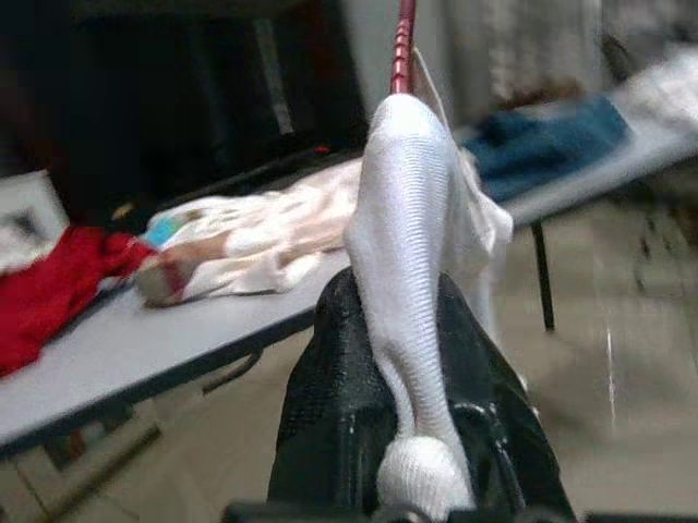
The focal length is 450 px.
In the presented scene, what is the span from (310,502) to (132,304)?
1.603 feet

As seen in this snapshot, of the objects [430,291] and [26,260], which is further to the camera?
[26,260]

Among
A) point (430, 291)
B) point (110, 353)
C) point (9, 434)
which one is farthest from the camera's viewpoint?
point (110, 353)

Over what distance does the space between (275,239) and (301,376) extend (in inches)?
17.83

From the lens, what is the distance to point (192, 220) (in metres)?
0.716

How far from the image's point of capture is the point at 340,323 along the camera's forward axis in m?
0.066

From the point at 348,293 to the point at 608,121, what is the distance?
2.079 feet

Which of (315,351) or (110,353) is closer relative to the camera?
(315,351)

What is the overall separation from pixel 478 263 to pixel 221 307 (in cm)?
32.7

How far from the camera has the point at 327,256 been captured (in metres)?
0.469

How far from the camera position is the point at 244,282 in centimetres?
42.8

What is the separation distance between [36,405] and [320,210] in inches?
15.56

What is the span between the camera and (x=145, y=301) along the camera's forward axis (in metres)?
0.485

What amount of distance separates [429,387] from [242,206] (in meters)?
0.729

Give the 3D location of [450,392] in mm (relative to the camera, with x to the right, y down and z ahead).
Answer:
(13, 17, 59)

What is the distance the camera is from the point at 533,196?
47.8 cm

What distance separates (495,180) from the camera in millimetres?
518

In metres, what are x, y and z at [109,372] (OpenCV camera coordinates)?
(-0.182, 0.083, 0.329)

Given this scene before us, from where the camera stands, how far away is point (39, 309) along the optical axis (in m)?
0.430

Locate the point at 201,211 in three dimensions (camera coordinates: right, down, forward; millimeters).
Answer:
(-249, -81, 724)

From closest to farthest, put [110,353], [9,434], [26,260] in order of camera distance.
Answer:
1. [9,434]
2. [110,353]
3. [26,260]

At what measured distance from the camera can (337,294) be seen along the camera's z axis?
72mm
